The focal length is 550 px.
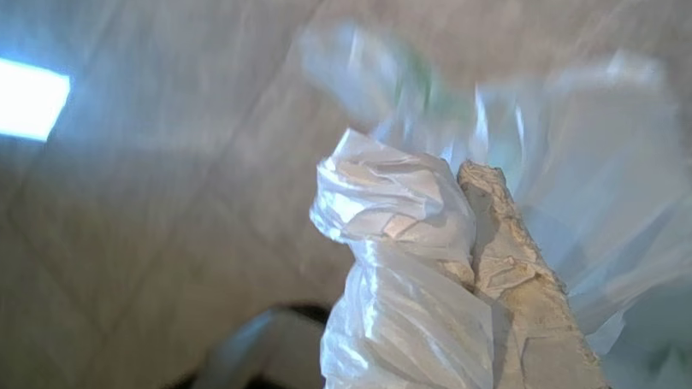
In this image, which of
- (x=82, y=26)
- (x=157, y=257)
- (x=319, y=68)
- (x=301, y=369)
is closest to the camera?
(x=301, y=369)

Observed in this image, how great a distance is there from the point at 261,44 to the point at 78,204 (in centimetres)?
54.5

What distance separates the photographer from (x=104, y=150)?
1.205m

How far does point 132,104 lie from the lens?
1.175 metres

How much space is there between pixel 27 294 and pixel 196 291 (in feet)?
1.545

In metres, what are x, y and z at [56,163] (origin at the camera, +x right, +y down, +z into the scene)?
(-0.624, -0.065, 1.271)

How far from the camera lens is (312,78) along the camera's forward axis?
0.983 meters

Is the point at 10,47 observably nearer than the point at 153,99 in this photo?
No

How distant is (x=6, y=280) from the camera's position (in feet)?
4.339

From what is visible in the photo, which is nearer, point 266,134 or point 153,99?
point 266,134

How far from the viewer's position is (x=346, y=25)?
0.956 meters

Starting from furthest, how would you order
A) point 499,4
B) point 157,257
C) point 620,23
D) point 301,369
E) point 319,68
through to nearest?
point 157,257, point 319,68, point 499,4, point 620,23, point 301,369

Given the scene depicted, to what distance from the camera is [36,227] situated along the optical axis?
1.292 m

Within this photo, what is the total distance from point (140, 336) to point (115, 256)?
0.569 ft

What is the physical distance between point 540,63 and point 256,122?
20.08 inches

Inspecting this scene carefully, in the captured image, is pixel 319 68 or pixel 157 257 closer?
pixel 319 68

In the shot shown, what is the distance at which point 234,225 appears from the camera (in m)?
1.045

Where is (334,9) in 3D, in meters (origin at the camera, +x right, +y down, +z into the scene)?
(-0.017, -0.317, 0.969)

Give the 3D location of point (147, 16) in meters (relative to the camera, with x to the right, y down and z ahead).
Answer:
(-0.395, -0.356, 1.167)

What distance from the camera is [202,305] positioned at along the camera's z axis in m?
1.072

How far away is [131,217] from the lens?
116.5 centimetres

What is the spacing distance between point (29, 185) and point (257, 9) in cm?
67.8

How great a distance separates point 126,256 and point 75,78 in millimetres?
405
